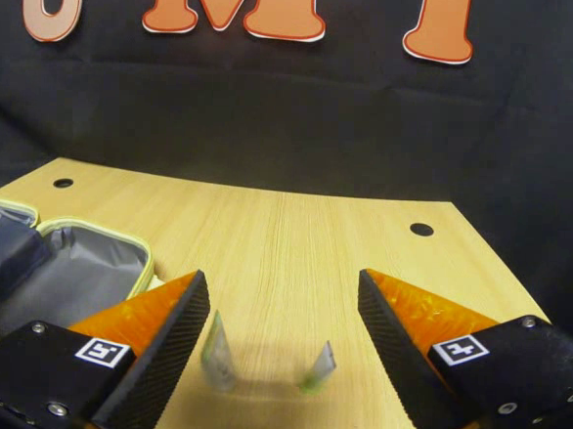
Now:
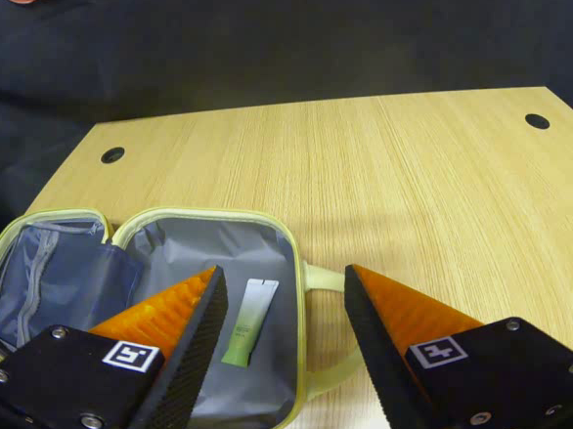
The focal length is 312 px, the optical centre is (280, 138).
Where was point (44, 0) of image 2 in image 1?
[52, 44]
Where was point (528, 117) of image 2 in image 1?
[414, 225]
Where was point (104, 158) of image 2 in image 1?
[55, 183]
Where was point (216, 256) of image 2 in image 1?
[104, 263]
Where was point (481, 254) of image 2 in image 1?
[305, 315]
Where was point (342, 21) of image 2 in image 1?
[255, 119]
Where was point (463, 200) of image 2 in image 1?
[309, 274]
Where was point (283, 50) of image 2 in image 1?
[207, 134]
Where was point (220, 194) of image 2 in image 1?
[124, 229]
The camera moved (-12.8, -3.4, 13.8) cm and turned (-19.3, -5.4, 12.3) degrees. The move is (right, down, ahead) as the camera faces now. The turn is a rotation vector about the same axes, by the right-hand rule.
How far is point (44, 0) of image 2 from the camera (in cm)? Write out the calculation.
Match in image 1: (52, 44)
Lens distortion: too large to triangulate
Depth ≈ 41.2 cm
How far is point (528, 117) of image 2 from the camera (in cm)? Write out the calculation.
Match in image 1: (414, 225)
Lens distortion: too large to triangulate
Depth ≈ 49.9 cm
